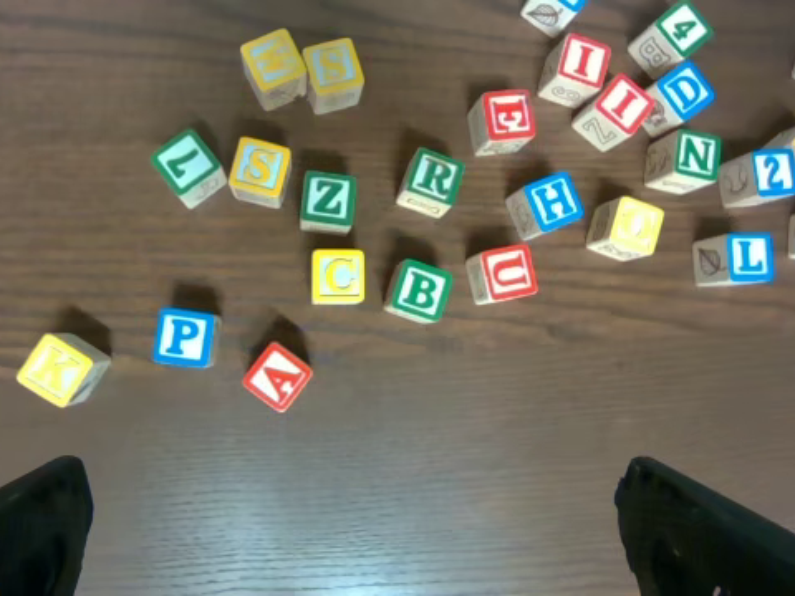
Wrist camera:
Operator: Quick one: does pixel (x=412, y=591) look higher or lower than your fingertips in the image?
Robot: Pixel (x=412, y=591) is lower in the image.
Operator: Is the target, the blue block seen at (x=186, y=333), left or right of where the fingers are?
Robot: It's left for the blue block seen at (x=186, y=333).
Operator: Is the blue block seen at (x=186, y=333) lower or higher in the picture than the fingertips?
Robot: In the picture, the blue block seen at (x=186, y=333) appears higher than the fingertips.
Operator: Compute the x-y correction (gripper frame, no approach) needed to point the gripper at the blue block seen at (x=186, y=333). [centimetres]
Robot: Go 9.0cm left and 7.6cm down.
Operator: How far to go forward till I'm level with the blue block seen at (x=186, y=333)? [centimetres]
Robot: 18.8cm or so.
